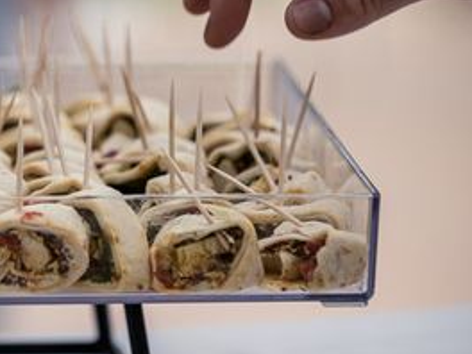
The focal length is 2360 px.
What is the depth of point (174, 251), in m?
0.891
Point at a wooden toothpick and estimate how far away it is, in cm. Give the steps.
Position in the image: (172, 129)
Endpoints: (170, 192), (172, 81)
Span in pixels = sqrt((172 - 170)^2 + (192 - 81)^2) = 111 px
Actual span: about 4.5 cm
Depth = focal length * actual span / span in pixels = 2360 * 4.5 / 111 = 95.7 cm
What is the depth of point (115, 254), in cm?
89.1
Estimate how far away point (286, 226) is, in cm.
89.6
